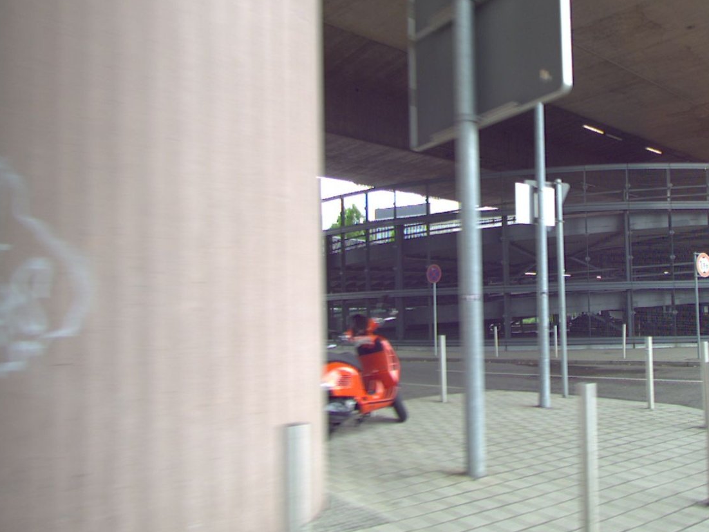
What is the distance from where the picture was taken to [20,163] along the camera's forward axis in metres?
3.57

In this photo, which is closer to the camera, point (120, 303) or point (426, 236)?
point (120, 303)

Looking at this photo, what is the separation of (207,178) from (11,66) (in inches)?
46.0

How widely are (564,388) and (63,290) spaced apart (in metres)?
9.11

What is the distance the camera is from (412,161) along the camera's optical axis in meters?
32.6

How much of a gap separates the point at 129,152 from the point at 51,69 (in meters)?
0.59

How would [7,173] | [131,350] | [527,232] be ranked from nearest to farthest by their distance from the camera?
[131,350]
[7,173]
[527,232]

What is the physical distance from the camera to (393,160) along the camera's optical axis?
32.5 metres

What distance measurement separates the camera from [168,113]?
3.50 metres

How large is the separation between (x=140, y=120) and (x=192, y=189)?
415 millimetres

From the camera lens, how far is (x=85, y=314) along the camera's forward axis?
133 inches

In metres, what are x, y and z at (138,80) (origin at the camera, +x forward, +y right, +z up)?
(3.49, -1.10, 0.92)

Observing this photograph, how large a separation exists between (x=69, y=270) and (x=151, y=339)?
0.53 meters

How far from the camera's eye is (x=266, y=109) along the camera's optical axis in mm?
3762

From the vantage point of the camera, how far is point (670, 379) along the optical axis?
11475 mm

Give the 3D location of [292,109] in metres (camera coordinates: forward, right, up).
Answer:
(3.96, -0.36, 0.91)

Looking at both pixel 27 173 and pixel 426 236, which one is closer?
pixel 27 173

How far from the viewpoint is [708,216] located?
20669mm

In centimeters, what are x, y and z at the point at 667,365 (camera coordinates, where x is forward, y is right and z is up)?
(1461, 756, -231)

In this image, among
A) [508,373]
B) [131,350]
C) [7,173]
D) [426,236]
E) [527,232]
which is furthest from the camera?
[426,236]

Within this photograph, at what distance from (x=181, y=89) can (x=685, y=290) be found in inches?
824

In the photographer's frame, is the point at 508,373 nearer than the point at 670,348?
Yes

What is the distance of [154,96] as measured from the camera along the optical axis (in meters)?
3.48
